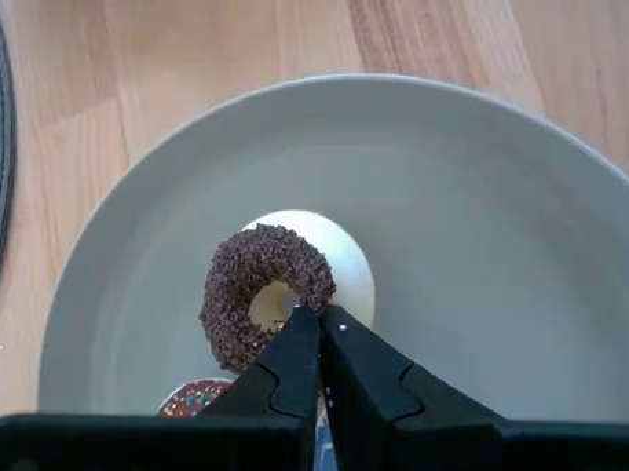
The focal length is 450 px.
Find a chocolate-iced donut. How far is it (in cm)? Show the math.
Pixel: (264, 255)
Edges: (204, 329), (312, 246)
Size in the image = √((312 - 204)² + (329 - 246)²) = 136 px
Physical size ≈ 3.8 cm
Distance = focal length × physical size / size in the image = 450 × 3.8 / 136 = 12.6 cm
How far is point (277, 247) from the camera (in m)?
0.125
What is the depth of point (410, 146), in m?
0.144
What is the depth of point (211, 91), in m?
0.172
